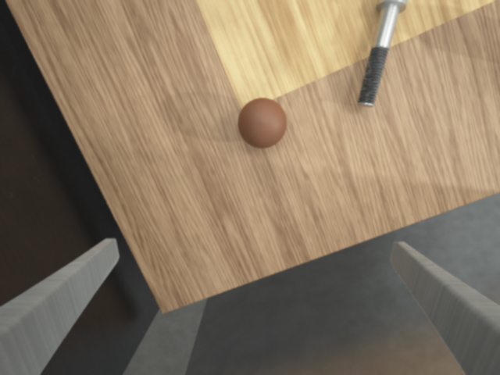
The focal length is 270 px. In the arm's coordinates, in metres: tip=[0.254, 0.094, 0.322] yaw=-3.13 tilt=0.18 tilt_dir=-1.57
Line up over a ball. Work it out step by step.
Ball: at (262, 123)
Spot straight below the gripper: (253, 167)
Offset right in the image ~ 0.009 m
Offset up in the image ~ 0.053 m
Image right, in the arm's axes = (cos(yaw), sin(yaw)) = (cos(-3.13), sin(-3.13)) = (-1.000, -0.012)
Image up, in the arm's axes = (-sin(yaw), cos(yaw)) = (0.012, -1.000)
Move = offset right * image right + offset up * image up = 0.009 * (-1.000, -0.012) + 0.053 * (0.012, -1.000) = (-0.008, -0.053) m
Target = tip + move = (0.254, 0.094) + (-0.008, -0.053) = (0.246, 0.041) m
Distance to move = sqrt((-0.008)**2 + (-0.053)**2) = 0.054 m
Already lined up (within 0.02 m)? 0.054 >= 0.02, so no
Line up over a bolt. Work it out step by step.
Bolt: at (380, 49)
Spot straight below the gripper: (253, 167)
Offset right in the image ~ 0.141 m
Offset up in the image ~ 0.135 m
Image right, in the arm's axes = (cos(yaw), sin(yaw)) = (cos(-3.13), sin(-3.13)) = (-1.000, -0.012)
Image up, in the arm's axes = (-sin(yaw), cos(yaw)) = (0.012, -1.000)
Move = offset right * image right + offset up * image up = 0.141 * (-1.000, -0.012) + 0.135 * (0.012, -1.000) = (-0.139, -0.137) m
Target = tip + move = (0.254, 0.094) + (-0.139, -0.137) = (0.115, -0.043) m
Distance to move = sqrt((-0.139)**2 + (-0.137)**2) = 0.195 m
Already lined up (within 0.02 m)? 0.195 >= 0.02, so no
